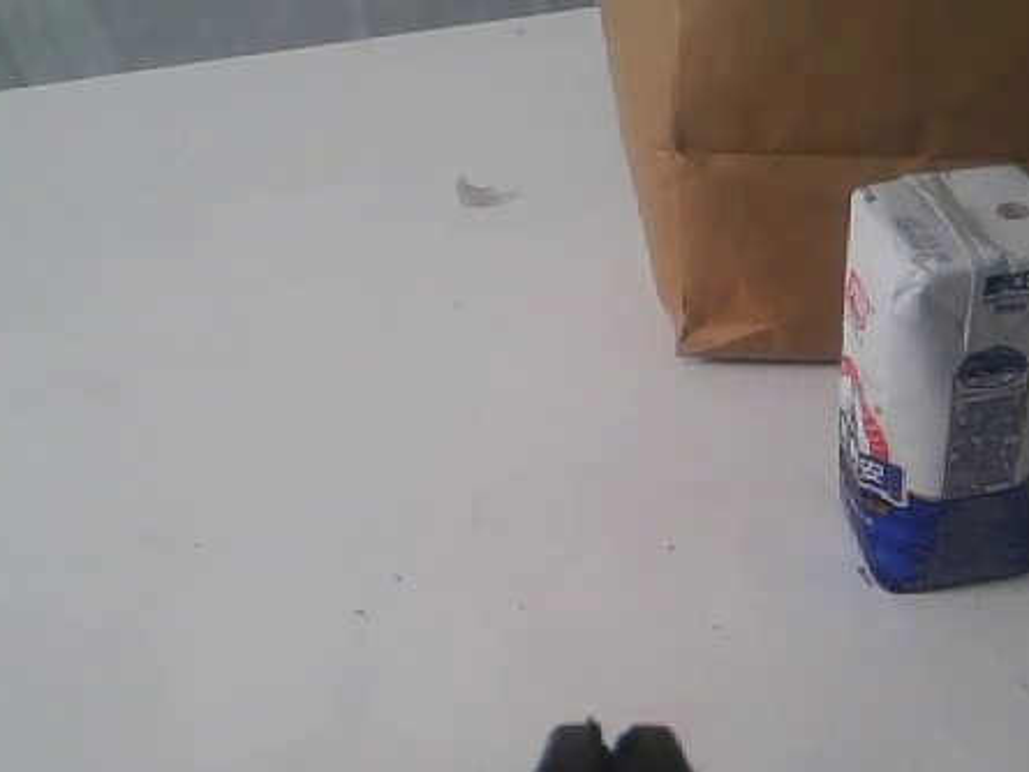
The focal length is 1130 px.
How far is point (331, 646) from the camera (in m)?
0.28
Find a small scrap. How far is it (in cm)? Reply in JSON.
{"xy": [477, 195], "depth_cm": 47.6}
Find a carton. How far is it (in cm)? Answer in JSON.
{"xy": [949, 382], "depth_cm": 23.0}
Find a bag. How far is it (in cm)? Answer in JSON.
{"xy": [974, 142], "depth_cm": 27.7}
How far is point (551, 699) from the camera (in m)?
0.26
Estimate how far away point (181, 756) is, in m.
0.26
